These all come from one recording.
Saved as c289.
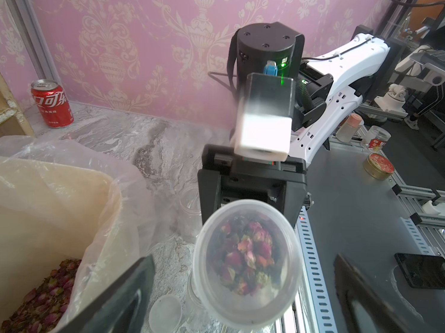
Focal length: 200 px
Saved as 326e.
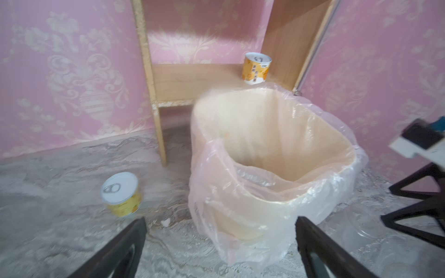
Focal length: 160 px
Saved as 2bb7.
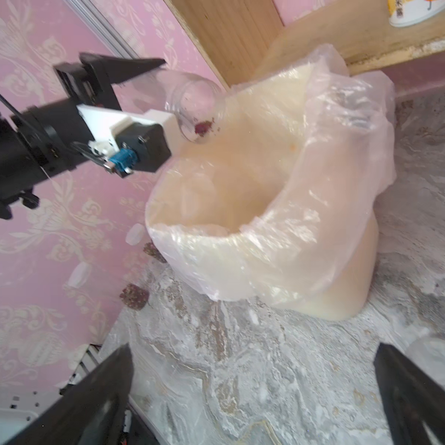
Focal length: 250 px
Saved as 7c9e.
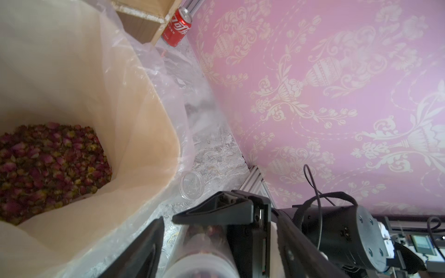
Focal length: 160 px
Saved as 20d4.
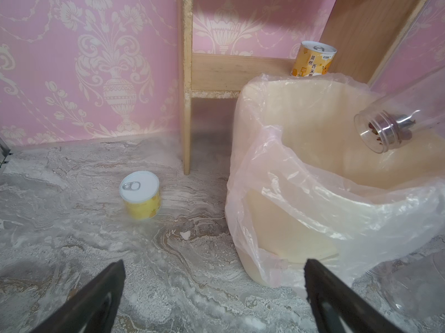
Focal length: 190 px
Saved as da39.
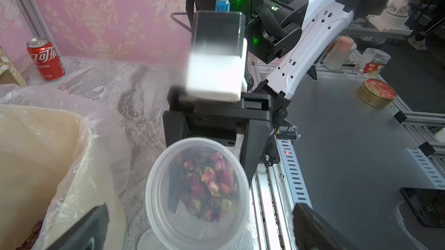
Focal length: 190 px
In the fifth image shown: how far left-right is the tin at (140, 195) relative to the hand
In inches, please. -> Estimate: 5.6 inches to the left.
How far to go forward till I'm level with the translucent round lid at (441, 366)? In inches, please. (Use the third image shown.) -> I'd say 4.9 inches.
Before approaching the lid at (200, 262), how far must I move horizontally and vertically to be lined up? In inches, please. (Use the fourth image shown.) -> Jog 0.5 inches to the left and 0.6 inches down.
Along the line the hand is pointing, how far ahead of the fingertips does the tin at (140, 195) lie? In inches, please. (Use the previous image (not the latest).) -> Close to 9.1 inches.
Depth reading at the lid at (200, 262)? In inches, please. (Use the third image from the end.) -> 3.6 inches from the camera.
